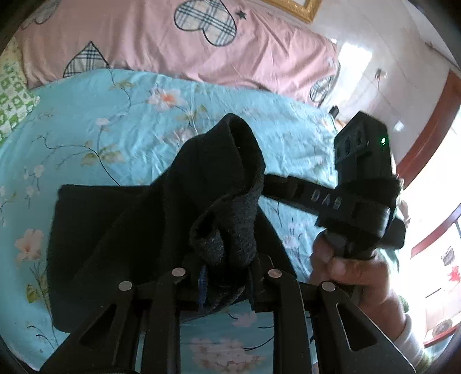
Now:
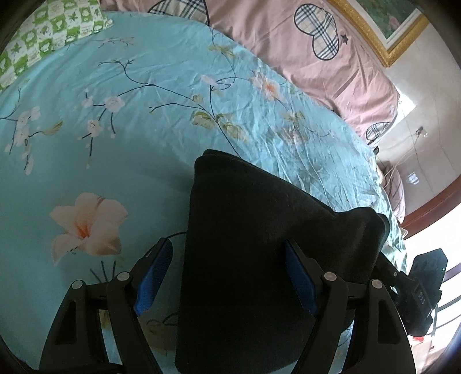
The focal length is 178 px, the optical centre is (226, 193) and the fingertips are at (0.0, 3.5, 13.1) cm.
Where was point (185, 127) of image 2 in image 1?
[76, 170]
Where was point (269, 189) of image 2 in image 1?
[83, 203]
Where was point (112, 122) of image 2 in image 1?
[38, 184]
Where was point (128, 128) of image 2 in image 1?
[45, 185]
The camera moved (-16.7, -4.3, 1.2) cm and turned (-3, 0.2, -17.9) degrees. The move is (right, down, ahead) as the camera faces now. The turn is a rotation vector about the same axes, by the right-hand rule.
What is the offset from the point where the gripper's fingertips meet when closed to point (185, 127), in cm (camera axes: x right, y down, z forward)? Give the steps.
Same point in image 1: (76, 170)
Lens distortion: too large to triangulate
Depth ≈ 18.7 cm
Right of the camera ≈ -4.6 cm
Down from the camera ≈ -7.4 cm
From the fingertips = (right, down, depth) - fingertips = (-4.6, -7.4, 18.7) - (0.0, 3.5, 13.1) = (-4.6, -10.9, 5.6) cm
Between the fingers? no
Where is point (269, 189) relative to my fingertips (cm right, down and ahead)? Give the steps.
Same point in image 1: (83, 203)
Lens distortion: too large to triangulate
Depth ≈ 12.7 cm
Right of the camera = (x - centre x) * depth / focal length = (269 - 226) * 12.7 / 178 = 3.1 cm
Down from the camera = (y - centre y) * depth / focal length = (189 - 193) * 12.7 / 178 = -0.3 cm
From the fingertips = (right, down, depth) - fingertips = (3.1, -0.3, 12.7) - (0.0, 3.5, 13.1) = (3.1, -3.8, -0.4) cm
Between the fingers? no
